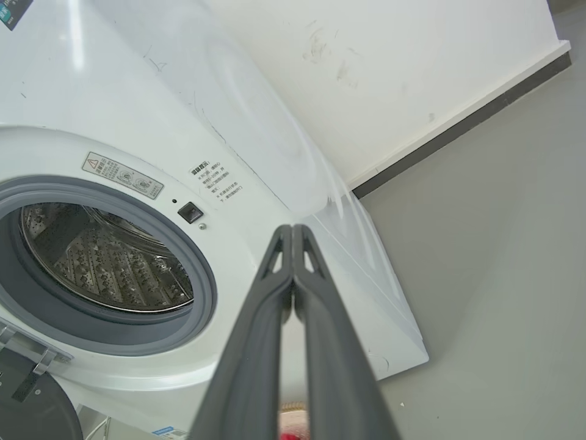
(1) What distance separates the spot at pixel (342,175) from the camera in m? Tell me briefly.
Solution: Its depth is about 1.005 m.
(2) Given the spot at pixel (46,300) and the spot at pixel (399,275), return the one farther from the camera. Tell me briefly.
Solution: The spot at pixel (399,275) is more distant.
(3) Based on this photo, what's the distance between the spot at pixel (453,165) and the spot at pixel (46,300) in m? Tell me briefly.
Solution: Roughly 0.986 m.
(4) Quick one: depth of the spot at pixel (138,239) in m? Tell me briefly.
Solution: 0.879 m from the camera.
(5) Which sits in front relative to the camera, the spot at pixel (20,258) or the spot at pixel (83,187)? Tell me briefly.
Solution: I'd say the spot at pixel (83,187).
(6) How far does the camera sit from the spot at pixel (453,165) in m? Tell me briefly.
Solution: Looks like 0.849 m.
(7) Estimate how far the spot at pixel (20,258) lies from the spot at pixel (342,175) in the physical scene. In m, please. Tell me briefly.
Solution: Close to 0.837 m.
